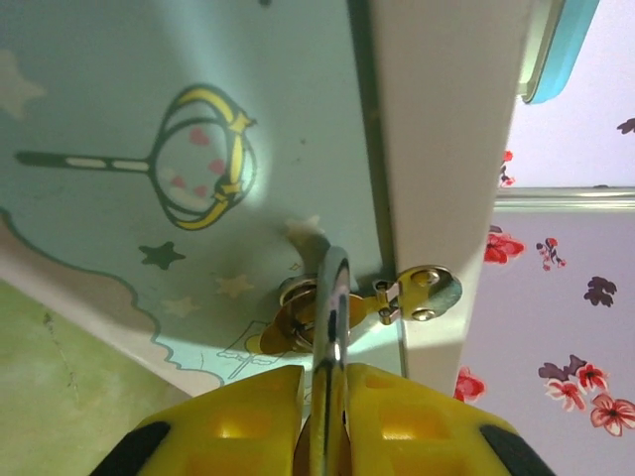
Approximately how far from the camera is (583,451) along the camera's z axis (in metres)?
0.567

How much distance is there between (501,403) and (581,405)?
11.6cm

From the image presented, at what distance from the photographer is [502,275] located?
72.6 centimetres

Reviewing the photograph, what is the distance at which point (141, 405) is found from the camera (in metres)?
0.142

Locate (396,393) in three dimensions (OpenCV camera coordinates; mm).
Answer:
(15, 30, 75)

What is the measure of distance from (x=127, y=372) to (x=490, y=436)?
120mm

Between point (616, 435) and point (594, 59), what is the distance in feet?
1.770

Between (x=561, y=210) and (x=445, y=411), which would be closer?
(x=445, y=411)

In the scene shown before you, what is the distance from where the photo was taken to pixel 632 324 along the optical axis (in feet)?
2.088

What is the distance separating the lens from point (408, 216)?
3.27 inches

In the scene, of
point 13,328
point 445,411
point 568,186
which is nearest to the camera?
point 445,411

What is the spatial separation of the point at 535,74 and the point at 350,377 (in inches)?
9.76

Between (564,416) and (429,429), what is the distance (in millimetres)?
678

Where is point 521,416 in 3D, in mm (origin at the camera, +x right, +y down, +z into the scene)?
(319, 281, 604)

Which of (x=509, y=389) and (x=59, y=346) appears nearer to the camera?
(x=59, y=346)

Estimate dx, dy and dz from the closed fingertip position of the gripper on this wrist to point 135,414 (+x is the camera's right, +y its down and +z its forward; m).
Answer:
(-0.067, 0.034, 0.044)

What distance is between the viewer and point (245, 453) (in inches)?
2.26

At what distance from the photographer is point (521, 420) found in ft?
1.975

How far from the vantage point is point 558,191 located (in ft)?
2.466

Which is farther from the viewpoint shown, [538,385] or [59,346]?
[538,385]

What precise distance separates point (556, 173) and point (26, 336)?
82.3cm

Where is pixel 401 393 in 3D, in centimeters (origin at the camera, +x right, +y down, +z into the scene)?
(1.6, 3.0, 7.5)

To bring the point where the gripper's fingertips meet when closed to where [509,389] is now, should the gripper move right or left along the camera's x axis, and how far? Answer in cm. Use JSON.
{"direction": "right", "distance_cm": 31.0}

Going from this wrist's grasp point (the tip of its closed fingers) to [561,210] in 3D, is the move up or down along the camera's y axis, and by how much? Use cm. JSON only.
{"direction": "up", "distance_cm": 8.3}

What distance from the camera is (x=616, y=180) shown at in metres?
0.712

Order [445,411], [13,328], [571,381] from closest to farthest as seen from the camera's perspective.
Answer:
[445,411], [13,328], [571,381]

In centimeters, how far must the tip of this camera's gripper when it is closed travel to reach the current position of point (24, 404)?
7.8
